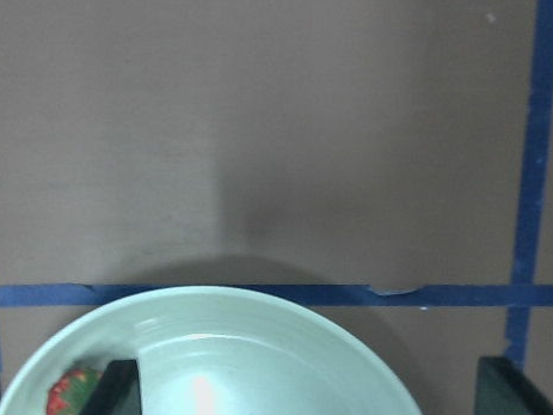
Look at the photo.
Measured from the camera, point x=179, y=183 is 23.5 centimetres away.
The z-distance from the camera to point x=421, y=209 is 23.2 centimetres.
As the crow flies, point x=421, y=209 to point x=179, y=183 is 10.1 centimetres.
